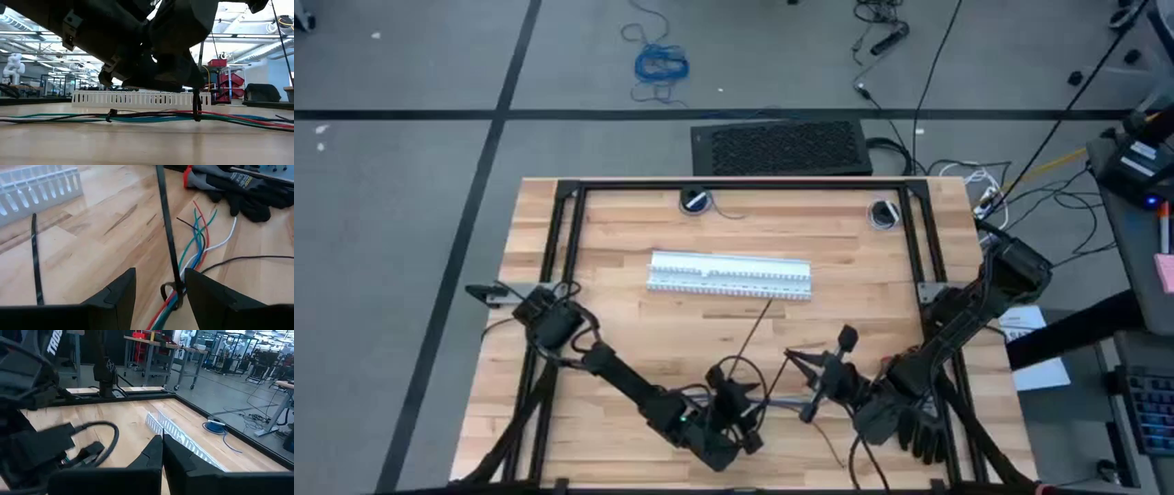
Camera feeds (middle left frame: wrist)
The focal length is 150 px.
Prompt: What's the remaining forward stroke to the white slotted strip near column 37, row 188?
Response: Approx. 13.8 cm.

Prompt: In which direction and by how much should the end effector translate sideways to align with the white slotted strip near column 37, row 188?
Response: Best guess: 17.4 cm to the left.

